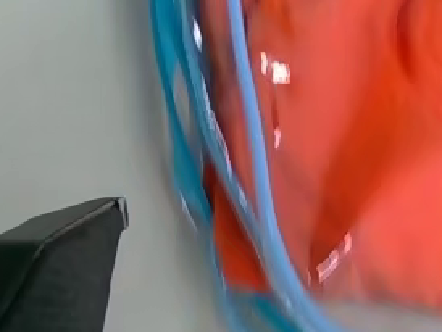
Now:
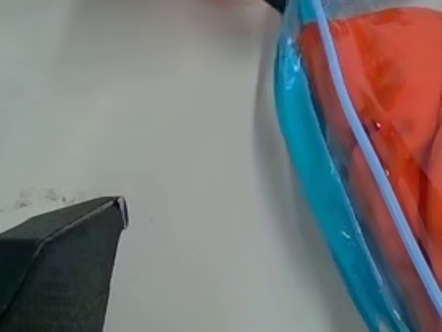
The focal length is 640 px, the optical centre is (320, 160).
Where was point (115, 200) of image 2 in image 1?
on the gripper
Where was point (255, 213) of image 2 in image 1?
out of view
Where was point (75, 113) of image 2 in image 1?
out of view
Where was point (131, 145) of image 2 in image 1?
out of view
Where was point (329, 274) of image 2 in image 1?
[143, 32]
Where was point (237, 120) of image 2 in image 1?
out of view
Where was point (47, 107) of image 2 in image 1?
out of view
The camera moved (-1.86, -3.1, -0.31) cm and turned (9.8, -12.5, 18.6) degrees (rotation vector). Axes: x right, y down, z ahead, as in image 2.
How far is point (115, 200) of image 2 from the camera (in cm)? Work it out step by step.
Match in image 1: it moves with the camera, so can't triangulate
Depth ≈ 9.7 cm
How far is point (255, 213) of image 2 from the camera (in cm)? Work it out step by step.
Match in image 1: out of view, so can't triangulate
Depth ≈ 22.8 cm
